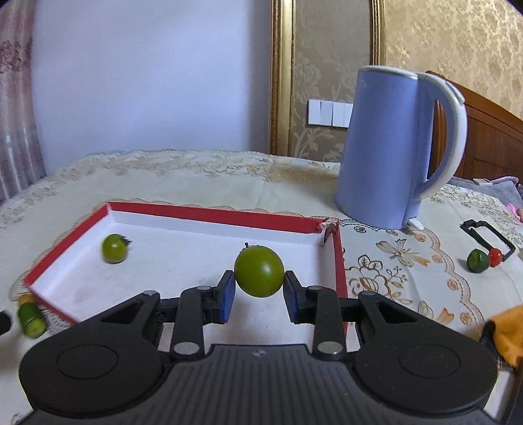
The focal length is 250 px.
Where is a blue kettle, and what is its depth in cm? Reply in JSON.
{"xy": [384, 185], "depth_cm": 30.5}
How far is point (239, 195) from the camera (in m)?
0.411
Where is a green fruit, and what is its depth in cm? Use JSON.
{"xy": [258, 267], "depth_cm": 13.4}
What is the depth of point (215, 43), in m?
0.731
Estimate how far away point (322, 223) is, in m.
0.277
